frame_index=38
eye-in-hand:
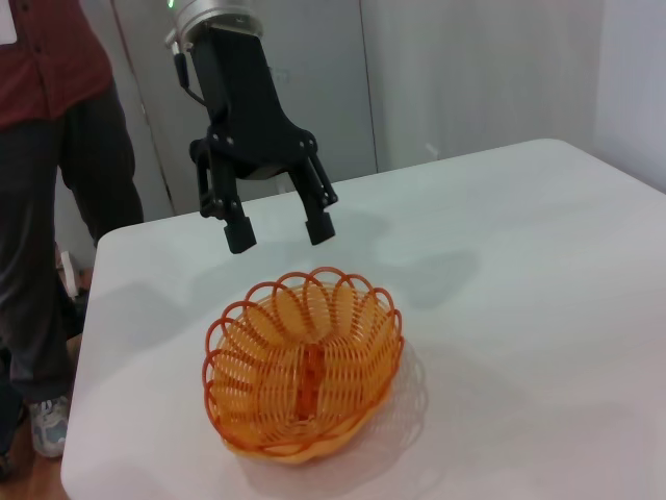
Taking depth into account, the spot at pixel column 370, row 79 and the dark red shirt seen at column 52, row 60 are 99.7 cm apart.
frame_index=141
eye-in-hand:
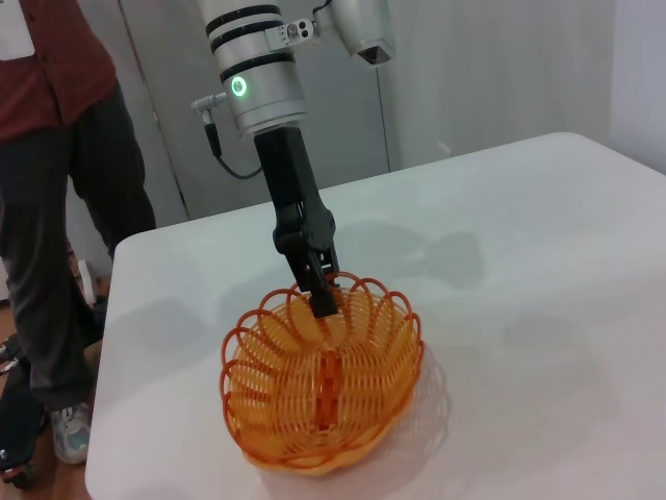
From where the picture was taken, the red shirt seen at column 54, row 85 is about 121.9 cm away.
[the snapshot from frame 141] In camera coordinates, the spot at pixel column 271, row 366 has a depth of 45.8 cm.
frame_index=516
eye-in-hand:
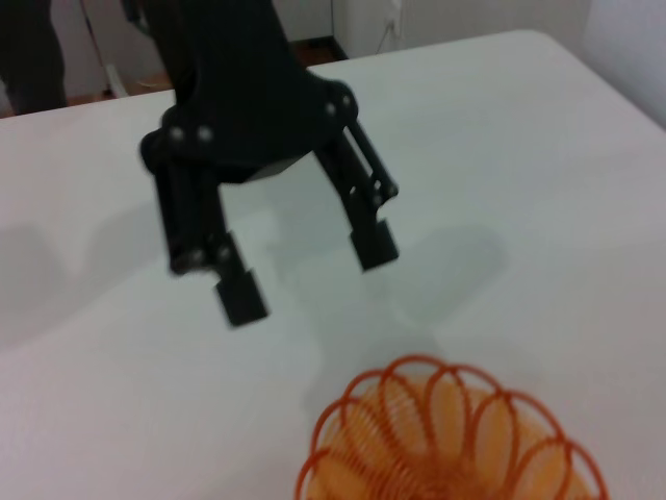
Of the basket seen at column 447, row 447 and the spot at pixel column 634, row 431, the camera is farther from the spot at pixel column 634, row 431.
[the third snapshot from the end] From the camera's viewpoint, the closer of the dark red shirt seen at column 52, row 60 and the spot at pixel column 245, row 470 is the spot at pixel column 245, row 470.
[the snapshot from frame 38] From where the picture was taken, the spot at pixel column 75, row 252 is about 215.9 cm away.
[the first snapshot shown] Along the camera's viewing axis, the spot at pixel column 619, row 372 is 46.9 cm out.
